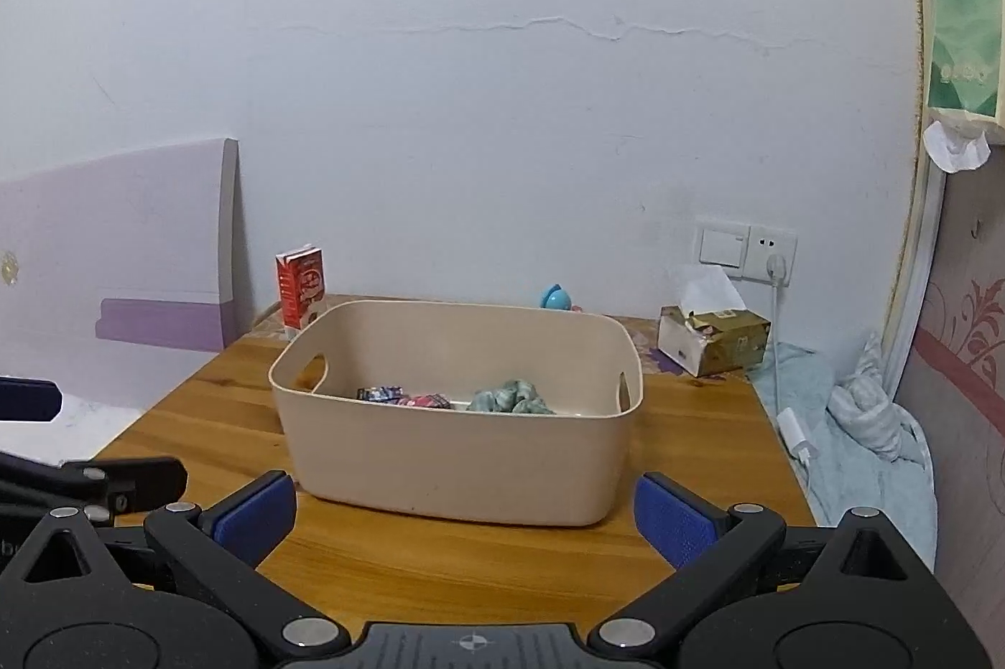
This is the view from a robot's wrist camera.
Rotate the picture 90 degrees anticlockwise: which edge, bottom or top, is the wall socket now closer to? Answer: Top
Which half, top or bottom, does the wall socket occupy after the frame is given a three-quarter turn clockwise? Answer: Top
